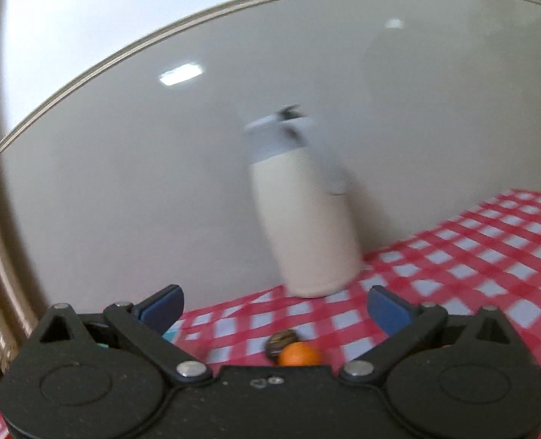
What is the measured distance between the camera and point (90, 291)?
551 millimetres

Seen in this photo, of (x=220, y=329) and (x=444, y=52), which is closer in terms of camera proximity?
(x=220, y=329)

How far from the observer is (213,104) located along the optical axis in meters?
0.48

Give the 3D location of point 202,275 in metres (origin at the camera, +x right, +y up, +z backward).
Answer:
(-0.133, -0.109, -0.538)

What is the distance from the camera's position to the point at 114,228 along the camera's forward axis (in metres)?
0.53

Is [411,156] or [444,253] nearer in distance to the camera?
[444,253]

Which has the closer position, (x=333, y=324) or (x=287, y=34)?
(x=333, y=324)

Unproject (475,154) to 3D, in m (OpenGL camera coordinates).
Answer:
(0.445, 0.142, -0.489)

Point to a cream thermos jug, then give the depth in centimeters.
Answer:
[309, 224], 37.5 centimeters

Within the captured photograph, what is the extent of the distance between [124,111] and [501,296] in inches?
26.42

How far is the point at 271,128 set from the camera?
363mm

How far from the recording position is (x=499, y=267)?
0.876 ft

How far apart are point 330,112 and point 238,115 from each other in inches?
6.57

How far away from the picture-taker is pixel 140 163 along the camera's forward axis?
503mm

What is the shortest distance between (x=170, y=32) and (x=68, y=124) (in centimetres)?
30.1

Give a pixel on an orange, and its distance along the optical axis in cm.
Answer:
[299, 354], 24.0 cm

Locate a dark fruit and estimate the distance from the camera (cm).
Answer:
[280, 341], 28.3 cm

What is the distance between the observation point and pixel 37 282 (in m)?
0.55

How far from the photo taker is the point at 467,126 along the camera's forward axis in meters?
0.48

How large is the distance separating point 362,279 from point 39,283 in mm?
767
